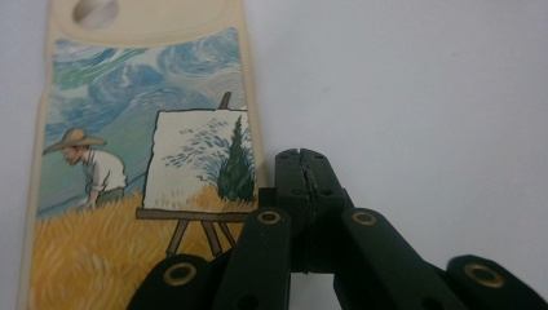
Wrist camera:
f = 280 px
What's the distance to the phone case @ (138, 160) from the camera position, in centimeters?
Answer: about 11.4 cm
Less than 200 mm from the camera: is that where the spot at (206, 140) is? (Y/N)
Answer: Y
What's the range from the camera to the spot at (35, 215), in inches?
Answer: about 4.2 in
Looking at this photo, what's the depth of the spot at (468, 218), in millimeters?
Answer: about 123 mm
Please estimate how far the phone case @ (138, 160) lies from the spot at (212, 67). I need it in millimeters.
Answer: about 54 mm
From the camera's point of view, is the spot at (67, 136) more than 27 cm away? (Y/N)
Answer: N
